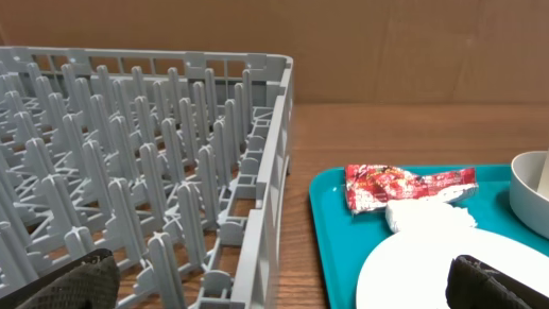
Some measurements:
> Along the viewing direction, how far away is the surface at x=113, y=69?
approx. 55.9 cm
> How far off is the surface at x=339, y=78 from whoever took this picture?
approx. 59.1 cm
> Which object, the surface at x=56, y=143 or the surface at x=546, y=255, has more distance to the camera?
the surface at x=56, y=143
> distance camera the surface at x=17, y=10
approx. 54.0 cm
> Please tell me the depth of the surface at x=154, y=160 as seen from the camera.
approx. 30.9 cm
